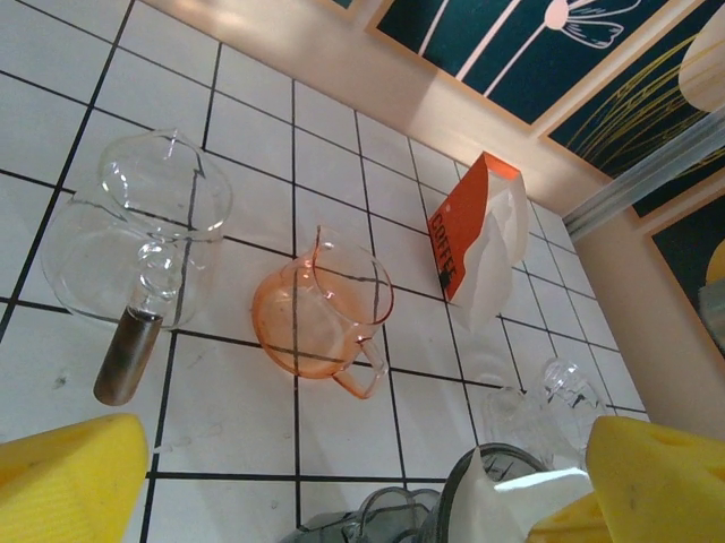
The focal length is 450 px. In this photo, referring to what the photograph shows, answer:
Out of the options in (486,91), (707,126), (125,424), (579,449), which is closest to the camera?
(125,424)

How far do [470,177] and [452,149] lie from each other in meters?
0.237

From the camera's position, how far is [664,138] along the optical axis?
77.2 cm

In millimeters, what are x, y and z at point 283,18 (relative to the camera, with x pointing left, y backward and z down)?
(93, -539, -310)

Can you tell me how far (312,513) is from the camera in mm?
318

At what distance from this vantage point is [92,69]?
41.3cm

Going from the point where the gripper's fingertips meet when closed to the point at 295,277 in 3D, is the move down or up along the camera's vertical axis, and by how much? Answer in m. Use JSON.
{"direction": "up", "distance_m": 0.031}

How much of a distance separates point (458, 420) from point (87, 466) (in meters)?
0.413

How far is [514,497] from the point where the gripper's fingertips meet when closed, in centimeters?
12.9

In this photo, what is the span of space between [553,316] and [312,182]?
0.413 m

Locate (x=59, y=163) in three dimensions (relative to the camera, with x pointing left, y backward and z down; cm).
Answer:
(23.5, -34.7, -8.7)

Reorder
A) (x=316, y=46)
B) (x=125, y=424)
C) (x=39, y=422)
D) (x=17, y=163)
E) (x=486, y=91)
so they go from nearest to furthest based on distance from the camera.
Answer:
(x=125, y=424) < (x=39, y=422) < (x=17, y=163) < (x=316, y=46) < (x=486, y=91)

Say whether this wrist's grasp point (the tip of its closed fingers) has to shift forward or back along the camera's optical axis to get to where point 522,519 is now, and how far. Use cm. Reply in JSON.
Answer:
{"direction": "forward", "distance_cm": 9.4}

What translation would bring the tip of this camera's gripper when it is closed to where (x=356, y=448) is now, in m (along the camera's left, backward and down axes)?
(0.005, -0.271, 0.108)

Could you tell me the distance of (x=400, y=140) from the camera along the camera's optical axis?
0.679 metres

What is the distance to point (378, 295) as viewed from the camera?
47.3 centimetres

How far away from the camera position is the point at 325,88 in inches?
24.52

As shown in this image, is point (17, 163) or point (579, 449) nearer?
point (17, 163)

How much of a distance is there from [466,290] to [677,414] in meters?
0.464

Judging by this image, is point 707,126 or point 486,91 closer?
point 486,91

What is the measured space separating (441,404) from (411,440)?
0.059 m

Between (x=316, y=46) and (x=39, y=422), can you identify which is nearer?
(x=39, y=422)

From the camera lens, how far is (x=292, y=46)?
1.866ft

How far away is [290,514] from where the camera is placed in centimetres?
30.9

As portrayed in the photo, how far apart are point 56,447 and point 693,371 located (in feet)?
2.793

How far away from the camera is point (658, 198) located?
81.0cm

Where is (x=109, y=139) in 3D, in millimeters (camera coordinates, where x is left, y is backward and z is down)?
(217, -385, -117)
